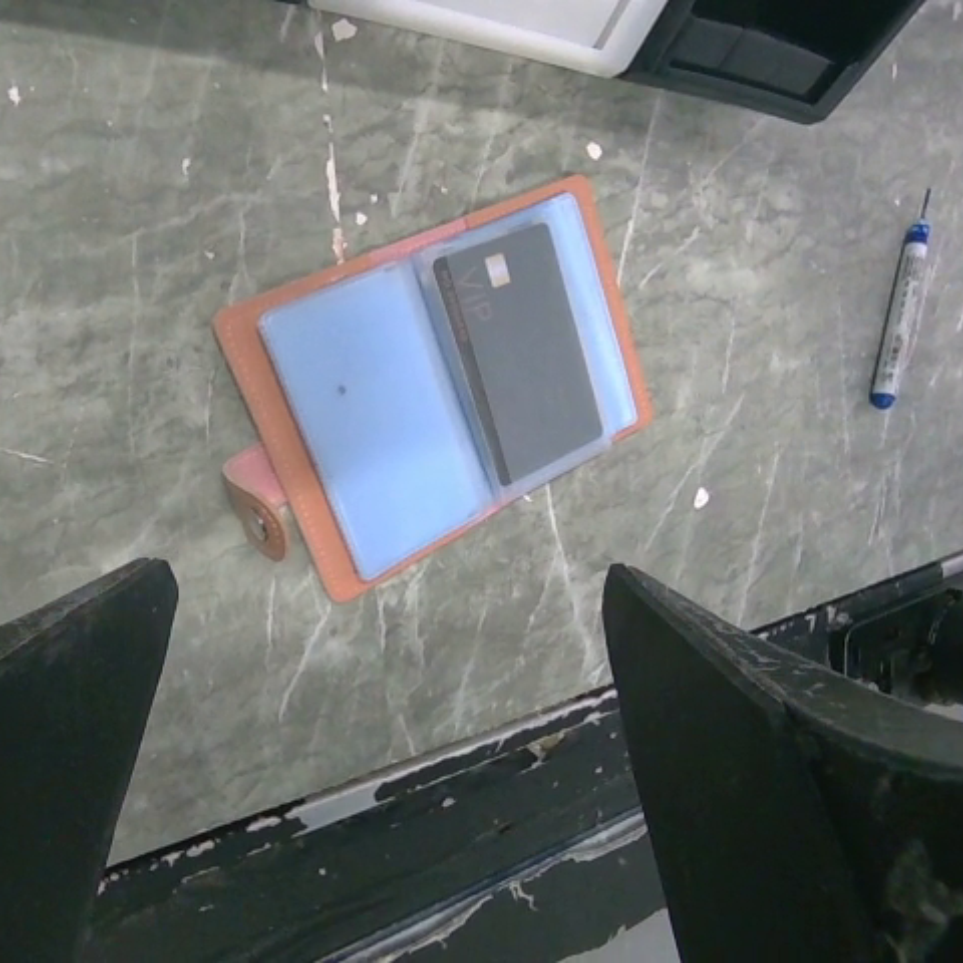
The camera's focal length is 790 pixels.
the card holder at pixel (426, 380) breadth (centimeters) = 10.0
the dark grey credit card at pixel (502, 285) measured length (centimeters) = 8.5
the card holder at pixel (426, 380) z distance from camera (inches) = 10.7
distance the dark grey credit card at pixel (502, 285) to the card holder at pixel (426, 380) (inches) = 1.9
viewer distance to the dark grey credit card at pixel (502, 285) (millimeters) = 284
